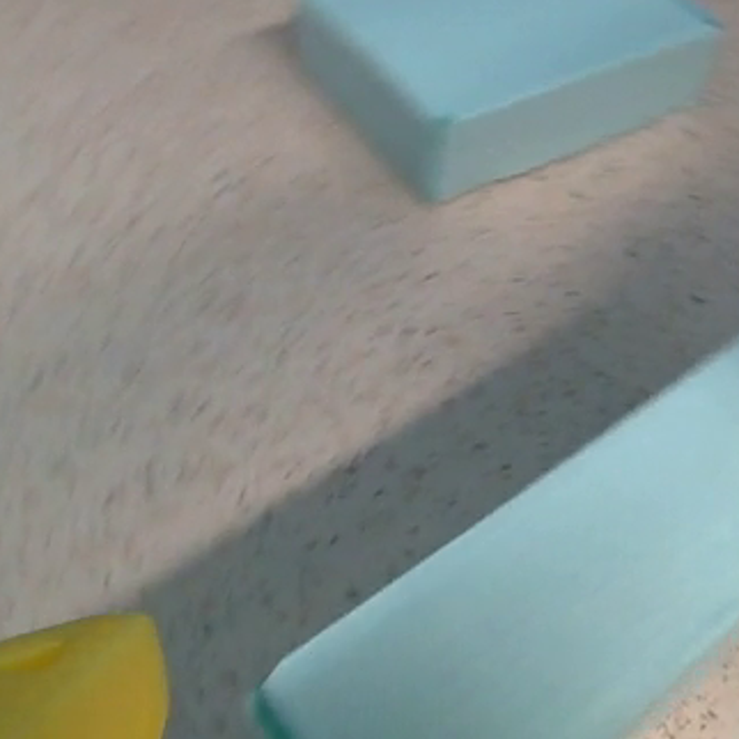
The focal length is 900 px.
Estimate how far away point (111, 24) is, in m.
0.41
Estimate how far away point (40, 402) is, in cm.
28.0
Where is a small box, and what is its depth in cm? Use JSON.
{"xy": [483, 63], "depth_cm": 34.9}
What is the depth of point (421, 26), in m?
0.36
